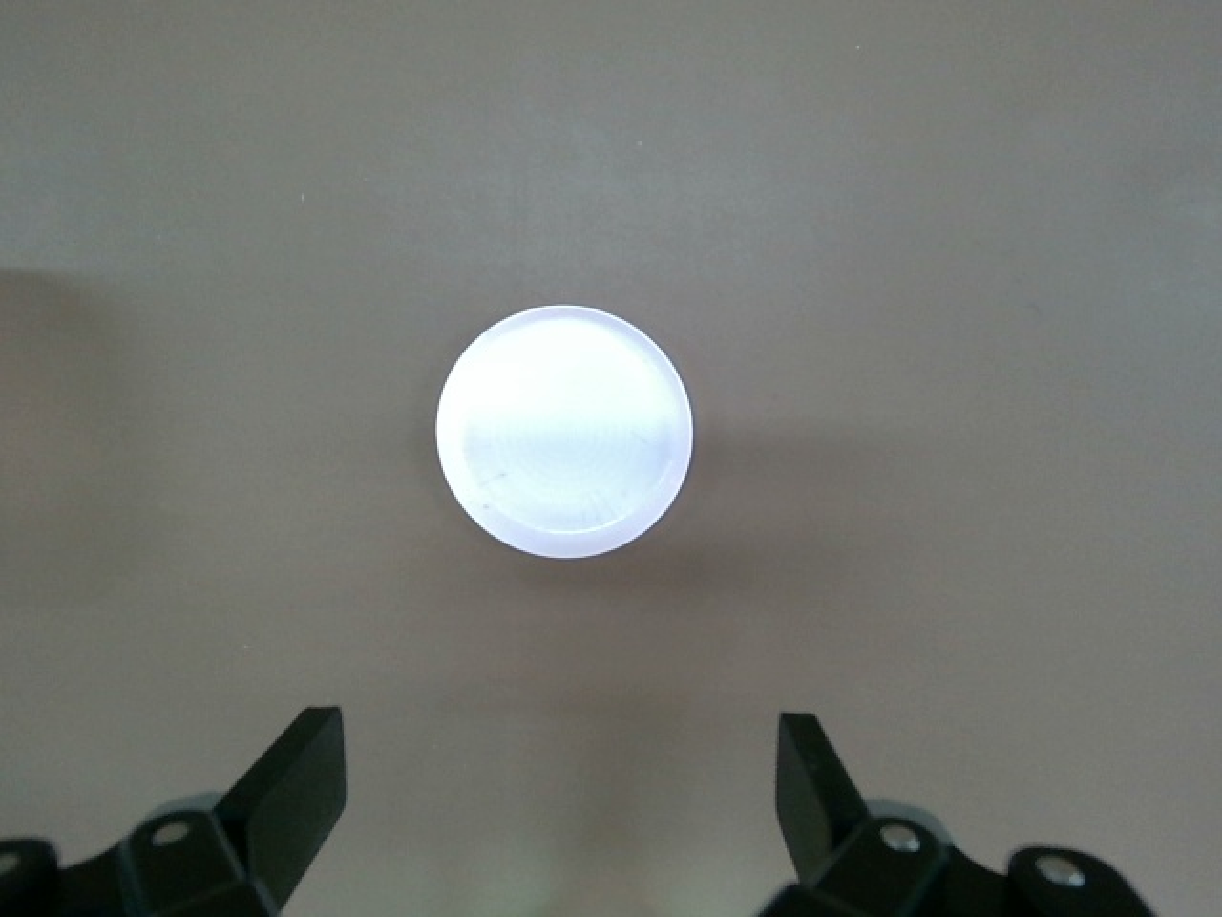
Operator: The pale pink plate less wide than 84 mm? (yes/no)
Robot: No.
